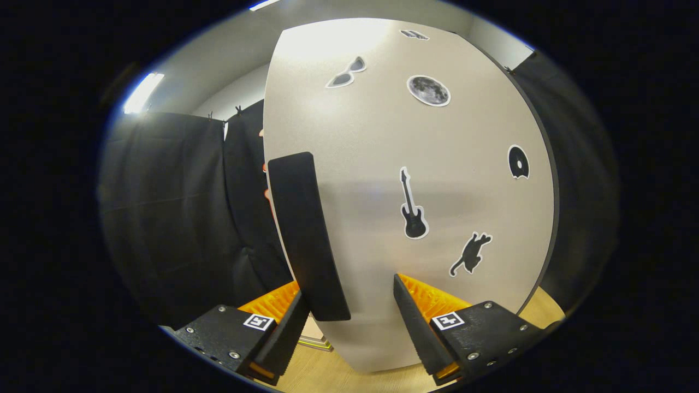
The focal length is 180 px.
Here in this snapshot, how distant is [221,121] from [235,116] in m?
0.12

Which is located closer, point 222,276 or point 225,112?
point 222,276

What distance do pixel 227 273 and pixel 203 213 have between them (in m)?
0.40

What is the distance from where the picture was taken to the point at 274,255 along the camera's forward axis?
852mm

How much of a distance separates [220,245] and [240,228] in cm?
17.3

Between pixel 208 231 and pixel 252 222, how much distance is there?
273mm

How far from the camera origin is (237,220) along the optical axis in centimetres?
86.8

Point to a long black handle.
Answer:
(306, 234)

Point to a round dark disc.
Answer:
(518, 161)

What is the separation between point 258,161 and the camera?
832mm

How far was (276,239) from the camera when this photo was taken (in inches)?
33.20

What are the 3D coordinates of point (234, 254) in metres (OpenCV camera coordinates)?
(-0.690, 0.337, 0.825)

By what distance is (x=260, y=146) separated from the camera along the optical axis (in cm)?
82.9

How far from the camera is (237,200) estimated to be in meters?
0.87

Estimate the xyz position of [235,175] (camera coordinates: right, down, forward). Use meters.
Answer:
(-0.688, -0.188, 0.868)

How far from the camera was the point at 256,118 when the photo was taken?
2.733 ft

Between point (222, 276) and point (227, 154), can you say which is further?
point (227, 154)

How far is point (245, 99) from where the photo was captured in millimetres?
867
